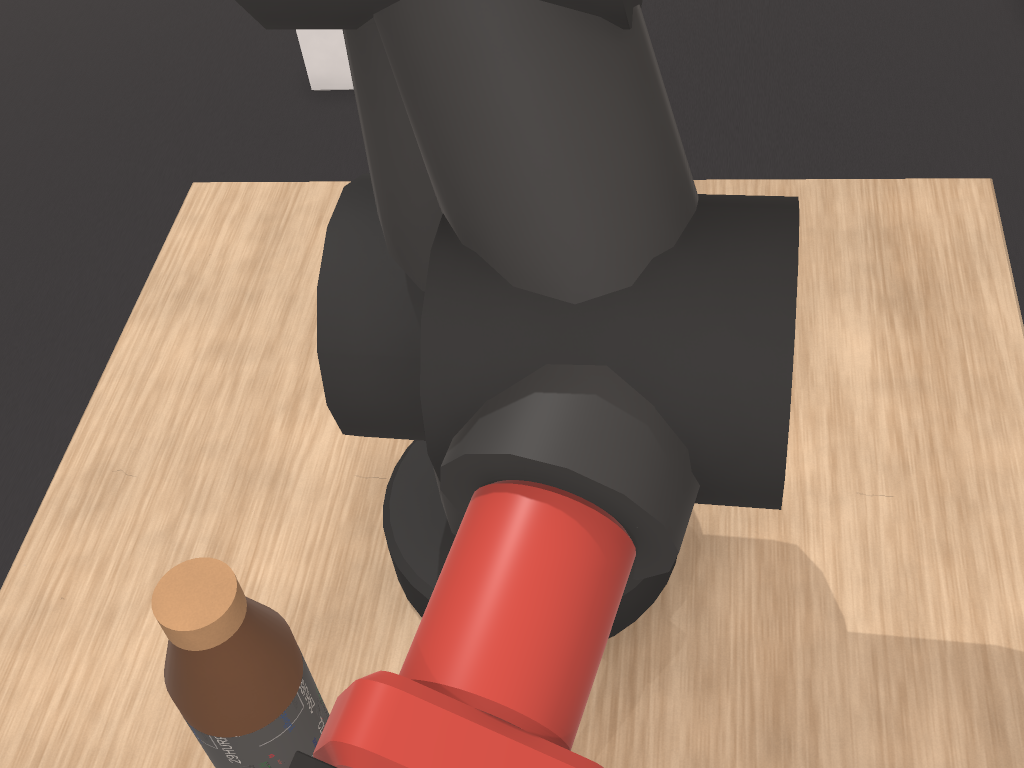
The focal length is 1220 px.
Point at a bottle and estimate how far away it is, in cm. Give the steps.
Location: (235, 669)
Endpoints: (169, 694), (294, 638)
Span in pixels = sqrt((294 - 169)**2 + (694 - 638)**2) = 137 px
Actual span ~ 4.8 cm
Depth = focal length * actual span / span in pixels = 1220 * 4.8 / 137 = 42.7 cm
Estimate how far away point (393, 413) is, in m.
0.46
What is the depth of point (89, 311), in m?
1.67
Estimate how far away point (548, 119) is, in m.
0.36
